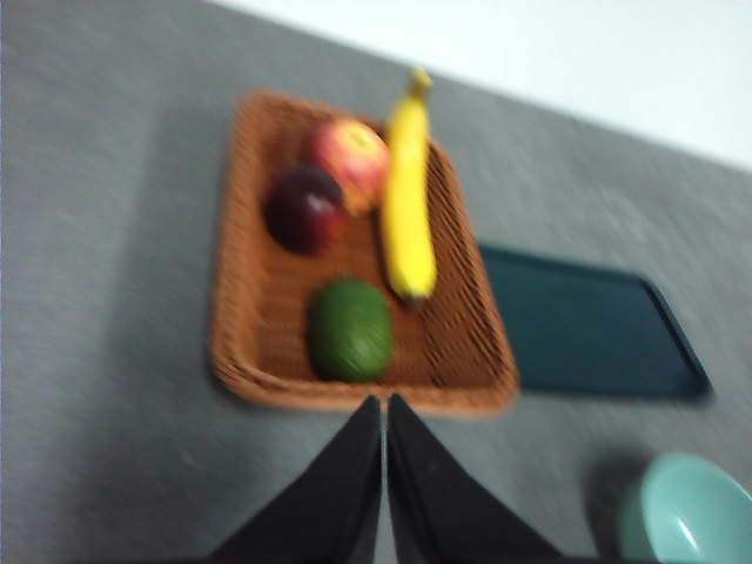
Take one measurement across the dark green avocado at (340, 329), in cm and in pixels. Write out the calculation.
Actual span ≈ 5.6 cm
Opposite edges: (307, 329), (391, 329)
Span in pixels = 391 - 307 = 84 px
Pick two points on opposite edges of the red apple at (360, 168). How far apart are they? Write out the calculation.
Actual span ≈ 7.2 cm
Opposite edges: (329, 123), (380, 195)
Span in pixels = √((380 - 329)² + (195 - 123)²) = 88 px
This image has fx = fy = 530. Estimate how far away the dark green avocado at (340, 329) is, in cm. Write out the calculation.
Depth = focal length · actual span / span in pixels = 530 · 5.6 / 84 = 35.3 cm
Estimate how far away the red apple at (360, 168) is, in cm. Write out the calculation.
Depth = focal length · actual span / span in pixels = 530 · 7.2 / 88 = 43.4 cm
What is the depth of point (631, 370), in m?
0.503
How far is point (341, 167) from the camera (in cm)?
41.9
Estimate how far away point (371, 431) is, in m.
0.102
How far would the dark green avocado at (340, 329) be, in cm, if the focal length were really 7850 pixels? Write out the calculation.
Depth = focal length · actual span / span in pixels = 7850 · 5.6 / 84 = 523.3 cm
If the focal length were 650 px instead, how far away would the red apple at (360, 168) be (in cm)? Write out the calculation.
Depth = focal length · actual span / span in pixels = 650 · 7.2 / 88 = 53.2 cm
